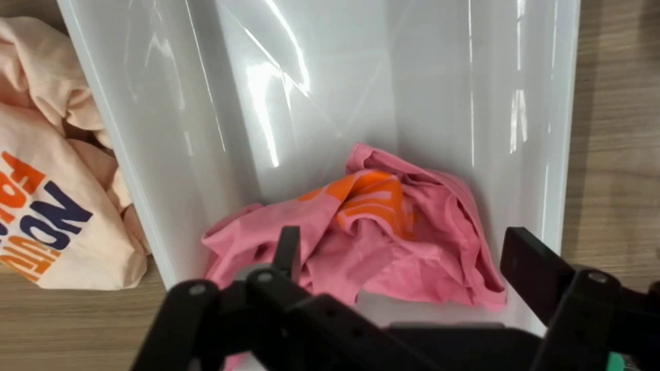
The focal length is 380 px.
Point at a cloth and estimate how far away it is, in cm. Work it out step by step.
Location: (393, 241)
Opposite edges: (224, 218), (482, 229)
Size in the image = sqrt((482 - 224)^2 + (229 - 218)^2) = 258 px
Physical size: about 20.9 cm
Distance from the camera = focal length * physical size / size in the image = 380 * 20.9 / 258 = 30.8 cm
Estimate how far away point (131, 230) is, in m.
0.364
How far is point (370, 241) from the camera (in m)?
0.283
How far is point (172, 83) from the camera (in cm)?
28.5
